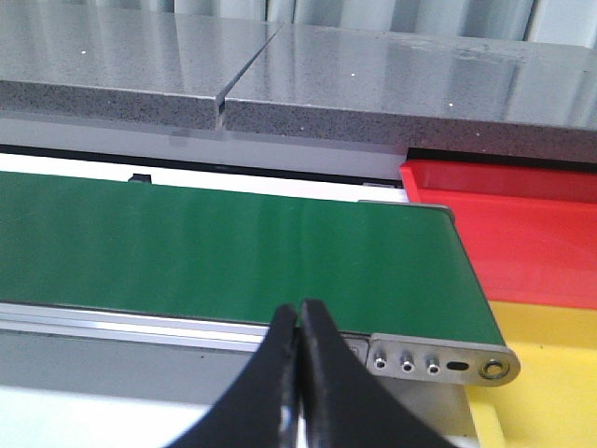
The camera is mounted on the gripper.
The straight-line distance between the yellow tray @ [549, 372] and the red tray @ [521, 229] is 204 millimeters.
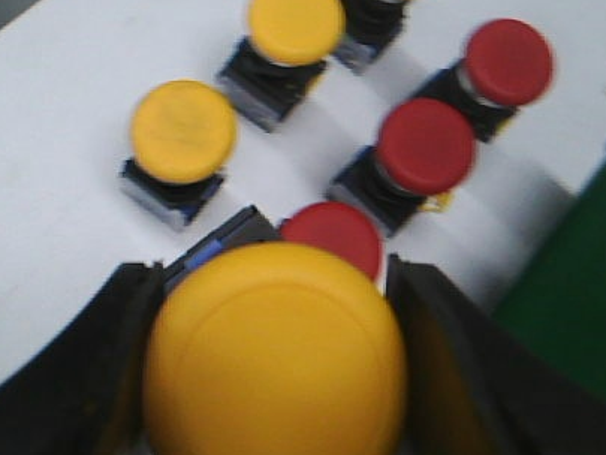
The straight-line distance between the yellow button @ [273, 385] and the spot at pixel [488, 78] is 208 millimeters.
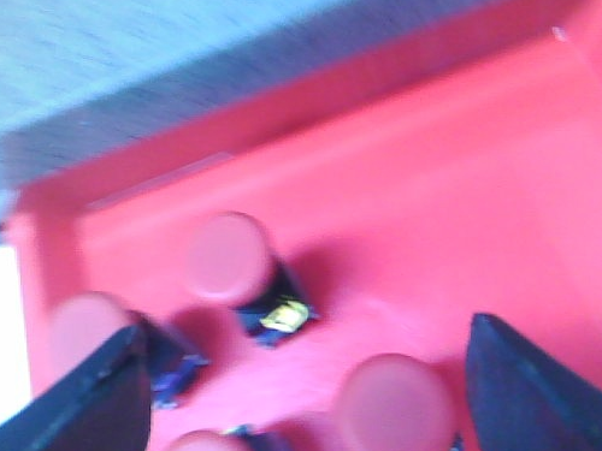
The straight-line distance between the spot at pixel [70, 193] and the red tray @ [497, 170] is 217 millimeters.
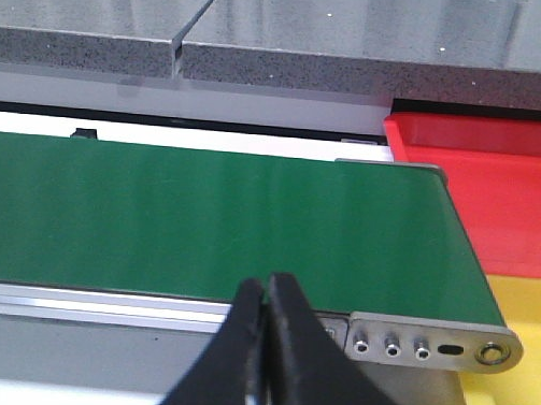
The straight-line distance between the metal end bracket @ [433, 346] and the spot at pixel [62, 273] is 183 millimeters.
